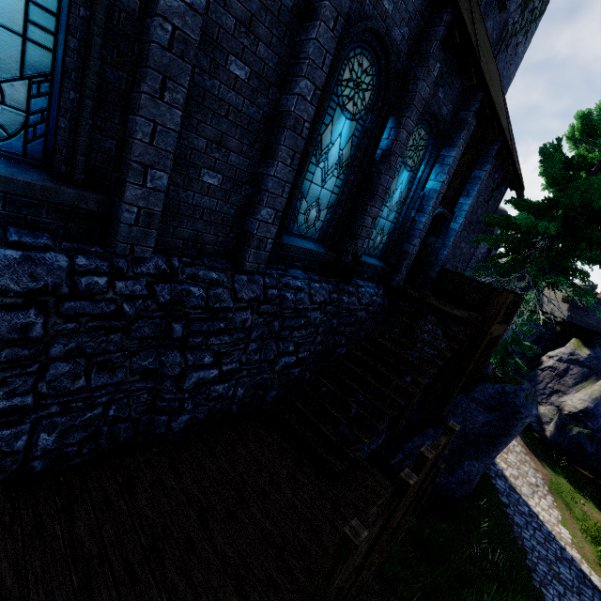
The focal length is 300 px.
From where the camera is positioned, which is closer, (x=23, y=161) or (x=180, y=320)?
(x=23, y=161)

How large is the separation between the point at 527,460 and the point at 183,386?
2135cm

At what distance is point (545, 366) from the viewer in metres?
24.6

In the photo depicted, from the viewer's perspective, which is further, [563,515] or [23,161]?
[563,515]

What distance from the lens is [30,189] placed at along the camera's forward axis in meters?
3.17

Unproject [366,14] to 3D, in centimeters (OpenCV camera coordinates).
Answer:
(115, -495, 520)

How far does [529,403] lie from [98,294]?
13755 millimetres

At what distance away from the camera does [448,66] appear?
7.36 m

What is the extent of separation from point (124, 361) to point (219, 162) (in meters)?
3.22

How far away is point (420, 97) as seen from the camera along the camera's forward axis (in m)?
6.45

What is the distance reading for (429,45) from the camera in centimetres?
619

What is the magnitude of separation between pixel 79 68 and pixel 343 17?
3676 mm

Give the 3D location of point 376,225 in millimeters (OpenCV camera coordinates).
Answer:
(2099, -2073, 8344)

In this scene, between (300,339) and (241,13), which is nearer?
(241,13)

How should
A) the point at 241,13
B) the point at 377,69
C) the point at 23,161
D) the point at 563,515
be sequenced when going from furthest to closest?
the point at 563,515, the point at 377,69, the point at 241,13, the point at 23,161

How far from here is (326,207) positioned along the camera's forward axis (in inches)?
263

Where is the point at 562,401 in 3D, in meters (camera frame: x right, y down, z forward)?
(19.60, 7.54, 22.44)

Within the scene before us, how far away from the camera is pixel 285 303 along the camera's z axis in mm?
6090

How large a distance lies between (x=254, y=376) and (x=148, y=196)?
12.7ft

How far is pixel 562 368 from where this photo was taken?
77.7 ft

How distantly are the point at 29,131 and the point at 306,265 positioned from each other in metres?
4.92

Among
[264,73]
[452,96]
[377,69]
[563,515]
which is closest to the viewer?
[264,73]

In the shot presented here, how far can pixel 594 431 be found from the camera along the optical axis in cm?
2031
